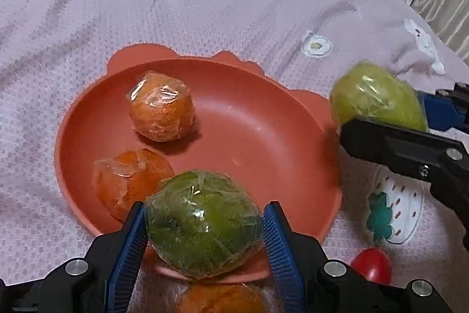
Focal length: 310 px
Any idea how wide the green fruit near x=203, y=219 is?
The green fruit near x=203, y=219 is approximately 0.040 metres in width.
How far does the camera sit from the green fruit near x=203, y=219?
The green fruit near x=203, y=219 appears at a camera distance of 0.101 metres.
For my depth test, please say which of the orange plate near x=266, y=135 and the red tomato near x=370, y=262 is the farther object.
Of the orange plate near x=266, y=135 and the red tomato near x=370, y=262, the camera is farther from the orange plate.
